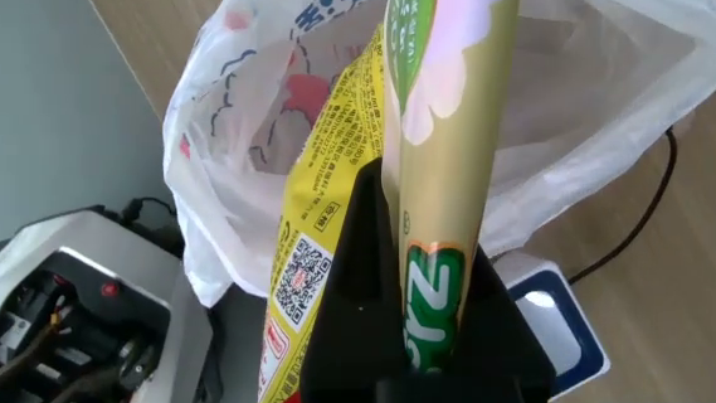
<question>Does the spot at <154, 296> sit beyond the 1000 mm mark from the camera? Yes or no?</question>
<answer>no</answer>
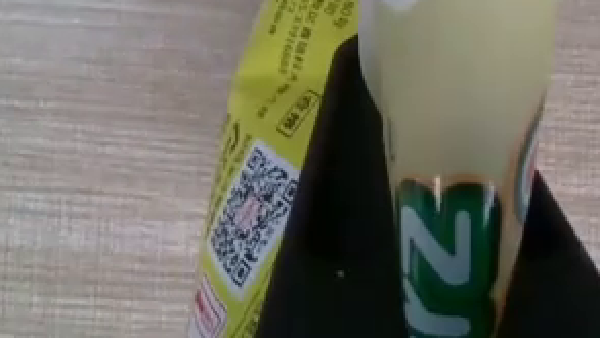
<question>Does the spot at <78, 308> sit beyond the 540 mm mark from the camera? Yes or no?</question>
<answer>no</answer>
